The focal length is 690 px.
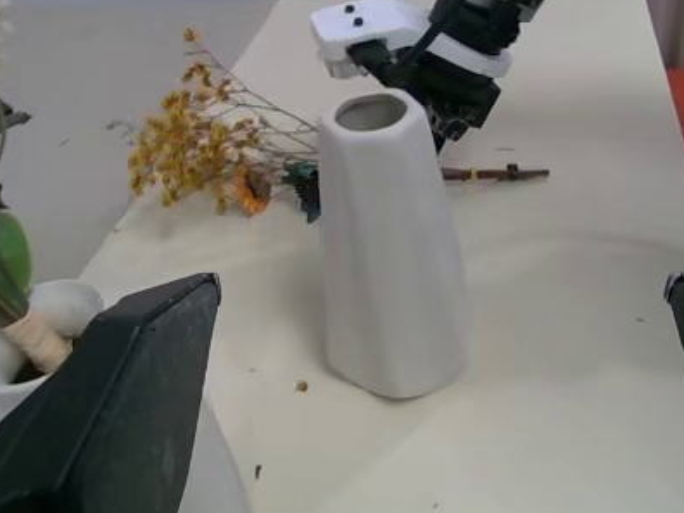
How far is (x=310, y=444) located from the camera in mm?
323

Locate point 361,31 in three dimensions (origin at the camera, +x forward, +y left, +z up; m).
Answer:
(0.370, -0.011, 0.123)

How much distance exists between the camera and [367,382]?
1.081 ft

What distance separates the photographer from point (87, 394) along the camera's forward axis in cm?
6.8

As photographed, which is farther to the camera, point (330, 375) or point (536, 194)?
point (536, 194)

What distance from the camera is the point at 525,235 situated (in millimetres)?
410

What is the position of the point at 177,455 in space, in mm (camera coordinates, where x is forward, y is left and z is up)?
(85, 20, -25)

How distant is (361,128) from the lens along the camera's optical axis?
0.276 meters

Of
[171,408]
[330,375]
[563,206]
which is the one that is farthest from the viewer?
[563,206]

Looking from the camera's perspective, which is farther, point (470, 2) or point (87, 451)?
point (470, 2)

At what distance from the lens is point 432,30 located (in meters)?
0.365

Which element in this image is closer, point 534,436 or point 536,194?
point 534,436

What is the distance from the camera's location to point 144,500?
0.075m

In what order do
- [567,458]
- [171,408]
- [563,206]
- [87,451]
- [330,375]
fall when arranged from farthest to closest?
[563,206]
[330,375]
[567,458]
[171,408]
[87,451]

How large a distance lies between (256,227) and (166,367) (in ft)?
1.243

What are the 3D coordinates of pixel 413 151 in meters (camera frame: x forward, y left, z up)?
(0.263, -0.028, 0.041)

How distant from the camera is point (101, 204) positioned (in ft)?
1.656

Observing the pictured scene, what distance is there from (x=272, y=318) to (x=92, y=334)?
313 mm

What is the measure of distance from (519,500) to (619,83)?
1.227 ft

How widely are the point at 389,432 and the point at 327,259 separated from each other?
9.0cm

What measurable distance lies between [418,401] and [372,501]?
56mm

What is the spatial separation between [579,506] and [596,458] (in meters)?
0.025

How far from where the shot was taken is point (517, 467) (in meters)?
0.297
